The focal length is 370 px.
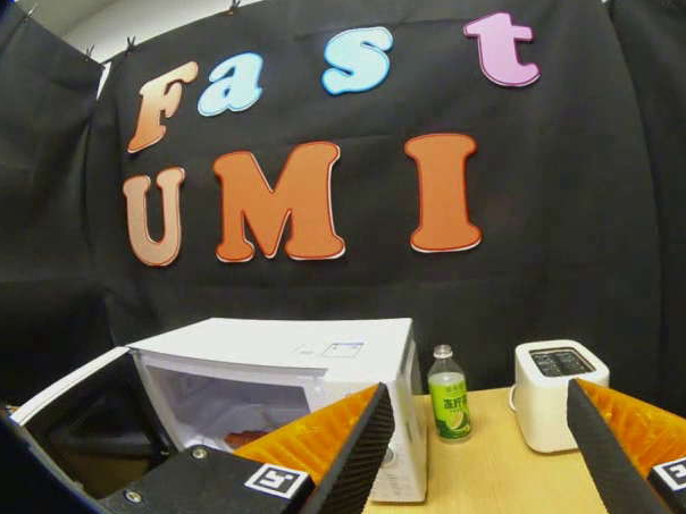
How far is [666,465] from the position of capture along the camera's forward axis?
5.0 cm

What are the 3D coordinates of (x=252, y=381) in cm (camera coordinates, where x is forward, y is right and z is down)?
(42.7, -12.4, 17.4)

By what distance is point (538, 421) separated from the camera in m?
0.423

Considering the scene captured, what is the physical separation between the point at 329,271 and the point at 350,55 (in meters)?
0.657

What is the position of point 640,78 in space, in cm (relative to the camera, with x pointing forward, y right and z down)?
(65.7, 80.8, -59.4)

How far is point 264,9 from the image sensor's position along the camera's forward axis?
921 mm

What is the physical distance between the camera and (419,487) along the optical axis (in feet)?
1.212

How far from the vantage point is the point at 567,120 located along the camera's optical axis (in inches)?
28.19

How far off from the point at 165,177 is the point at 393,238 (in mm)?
699

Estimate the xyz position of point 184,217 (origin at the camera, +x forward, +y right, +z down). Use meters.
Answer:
(0.969, -0.464, -0.111)

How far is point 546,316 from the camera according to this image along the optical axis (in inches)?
29.16

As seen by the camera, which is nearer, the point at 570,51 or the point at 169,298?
the point at 570,51

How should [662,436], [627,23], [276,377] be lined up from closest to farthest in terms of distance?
1. [662,436]
2. [276,377]
3. [627,23]

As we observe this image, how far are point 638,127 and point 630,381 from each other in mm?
794

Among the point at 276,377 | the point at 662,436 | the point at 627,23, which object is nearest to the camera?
the point at 662,436

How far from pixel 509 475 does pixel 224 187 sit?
952mm

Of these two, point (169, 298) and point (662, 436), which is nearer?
point (662, 436)

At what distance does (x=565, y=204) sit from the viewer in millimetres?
724

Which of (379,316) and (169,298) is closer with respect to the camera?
(379,316)

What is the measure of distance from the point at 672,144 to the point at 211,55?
4.559 ft

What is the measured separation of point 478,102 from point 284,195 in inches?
21.82

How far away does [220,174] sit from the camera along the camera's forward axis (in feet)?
3.099

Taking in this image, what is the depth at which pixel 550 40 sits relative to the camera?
72.4cm
